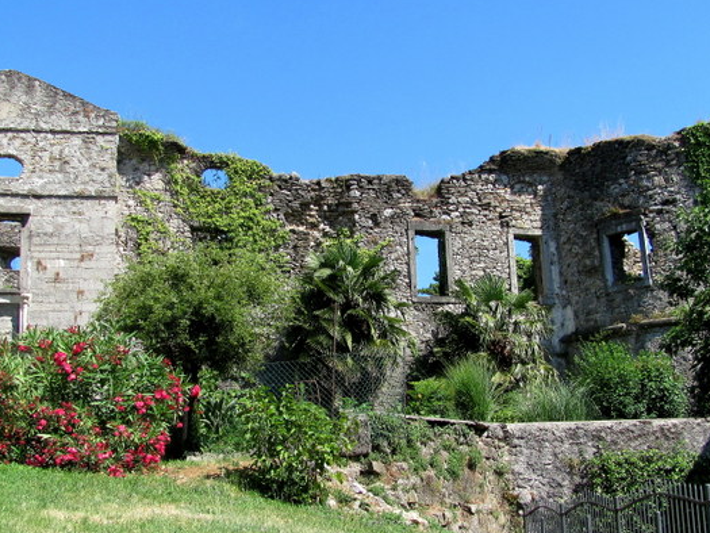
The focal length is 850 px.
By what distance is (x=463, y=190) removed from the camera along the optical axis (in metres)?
20.5

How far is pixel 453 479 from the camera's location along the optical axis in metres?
11.7

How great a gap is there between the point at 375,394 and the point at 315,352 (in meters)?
2.10

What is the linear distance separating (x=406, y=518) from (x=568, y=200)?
12441 millimetres

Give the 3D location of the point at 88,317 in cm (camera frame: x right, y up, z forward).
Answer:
(-541, -103, 1697)

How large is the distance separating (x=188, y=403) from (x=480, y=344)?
274 inches

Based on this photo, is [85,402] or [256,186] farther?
[256,186]

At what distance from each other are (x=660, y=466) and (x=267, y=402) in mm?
6038

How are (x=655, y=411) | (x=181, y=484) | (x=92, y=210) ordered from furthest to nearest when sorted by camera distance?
(x=92, y=210), (x=655, y=411), (x=181, y=484)

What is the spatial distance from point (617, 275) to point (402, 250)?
16.0ft

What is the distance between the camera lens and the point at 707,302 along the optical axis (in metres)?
13.9

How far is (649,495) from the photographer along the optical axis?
855 cm

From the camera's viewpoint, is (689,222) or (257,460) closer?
(257,460)

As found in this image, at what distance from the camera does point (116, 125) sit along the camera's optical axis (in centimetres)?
1849

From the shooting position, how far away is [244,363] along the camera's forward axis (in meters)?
13.4

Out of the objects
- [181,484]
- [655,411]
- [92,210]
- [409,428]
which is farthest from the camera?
[92,210]

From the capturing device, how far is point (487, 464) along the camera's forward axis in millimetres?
12245

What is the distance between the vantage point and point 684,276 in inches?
716

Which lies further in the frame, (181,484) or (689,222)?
(689,222)

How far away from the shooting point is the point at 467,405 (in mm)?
14508

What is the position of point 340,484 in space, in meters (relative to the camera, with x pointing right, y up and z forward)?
(-0.19, -2.72, 10.42)

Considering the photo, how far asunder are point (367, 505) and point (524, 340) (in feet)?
25.7

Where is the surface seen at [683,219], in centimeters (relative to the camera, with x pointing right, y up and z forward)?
(587, 82, 1543)
